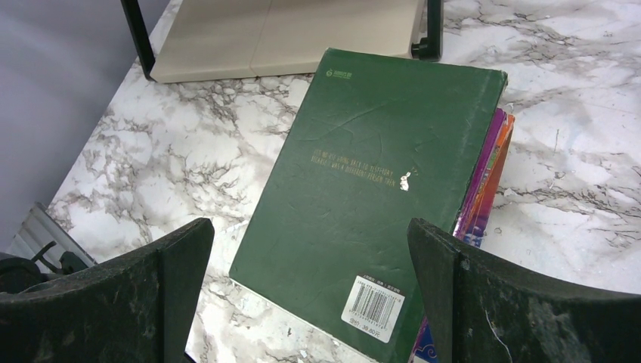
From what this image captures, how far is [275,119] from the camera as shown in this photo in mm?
453

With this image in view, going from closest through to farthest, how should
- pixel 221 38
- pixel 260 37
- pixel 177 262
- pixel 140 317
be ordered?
pixel 140 317 < pixel 177 262 < pixel 260 37 < pixel 221 38

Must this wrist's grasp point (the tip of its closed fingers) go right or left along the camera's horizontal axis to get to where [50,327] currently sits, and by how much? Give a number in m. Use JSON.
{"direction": "left", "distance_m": 0.043}

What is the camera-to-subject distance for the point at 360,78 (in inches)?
10.70

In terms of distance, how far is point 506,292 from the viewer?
0.233 ft

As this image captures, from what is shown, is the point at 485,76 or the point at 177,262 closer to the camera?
the point at 177,262

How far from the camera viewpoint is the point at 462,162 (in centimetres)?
22.3

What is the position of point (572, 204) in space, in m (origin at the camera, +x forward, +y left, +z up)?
(0.276, -0.213, -0.018)

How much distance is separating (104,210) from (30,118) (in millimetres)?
248

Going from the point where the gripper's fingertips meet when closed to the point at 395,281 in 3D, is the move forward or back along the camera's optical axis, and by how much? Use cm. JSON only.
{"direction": "forward", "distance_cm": 6.7}

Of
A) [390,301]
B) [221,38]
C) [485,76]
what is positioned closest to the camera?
[390,301]

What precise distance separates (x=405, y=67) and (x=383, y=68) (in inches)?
0.70

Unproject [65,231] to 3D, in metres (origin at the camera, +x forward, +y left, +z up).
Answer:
(0.584, 0.464, -0.086)

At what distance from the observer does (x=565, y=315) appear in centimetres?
5.4

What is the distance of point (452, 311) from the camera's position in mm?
100

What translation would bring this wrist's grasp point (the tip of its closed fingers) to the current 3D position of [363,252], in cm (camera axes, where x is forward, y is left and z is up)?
(8.1, -3.5, -3.0)

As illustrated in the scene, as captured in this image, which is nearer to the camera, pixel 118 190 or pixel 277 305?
pixel 277 305

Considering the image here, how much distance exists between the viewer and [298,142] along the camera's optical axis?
27.7 centimetres

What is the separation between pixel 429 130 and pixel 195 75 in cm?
43.6

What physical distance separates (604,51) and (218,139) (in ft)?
1.525

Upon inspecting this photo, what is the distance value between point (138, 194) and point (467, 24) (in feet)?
1.742

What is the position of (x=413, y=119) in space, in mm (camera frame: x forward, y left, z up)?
(244, -67, 48)

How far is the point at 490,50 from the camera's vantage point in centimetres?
35.3

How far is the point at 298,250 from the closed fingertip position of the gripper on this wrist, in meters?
0.105

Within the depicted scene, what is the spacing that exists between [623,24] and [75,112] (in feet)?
2.822

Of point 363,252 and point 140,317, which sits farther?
point 363,252

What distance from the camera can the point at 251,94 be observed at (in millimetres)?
490
